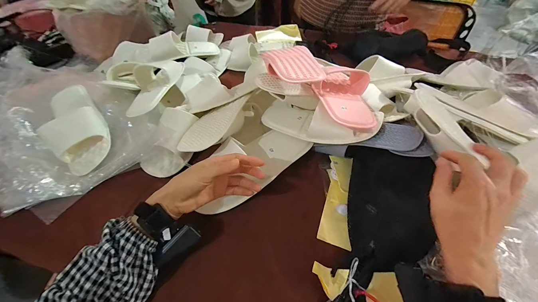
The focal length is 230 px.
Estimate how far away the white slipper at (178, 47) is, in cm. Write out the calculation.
Edge pixels: (148, 51), (217, 45)
Real span across the line of sight ≈ 21.6 cm
Span in the image = sqrt((217 - 148)^2 + (51 - 45)^2) = 69 px
Depth = focal length * real span / span in the image = 230 * 21.6 / 69 = 72.0 cm
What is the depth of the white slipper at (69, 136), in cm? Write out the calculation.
Edge pixels: (52, 97), (103, 159)
Real span across the line of sight ≈ 17.0 cm
Span in the image = sqrt((103 - 52)^2 + (159 - 97)^2) = 80 px
Depth = focal length * real span / span in the image = 230 * 17.0 / 80 = 48.9 cm
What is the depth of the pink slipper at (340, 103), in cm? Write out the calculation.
Edge pixels: (310, 83), (369, 83)
Real span across the line of sight ≈ 11.3 cm
Span in the image = 369 - 310 = 59 px
Depth = focal length * real span / span in the image = 230 * 11.3 / 59 = 44.1 cm
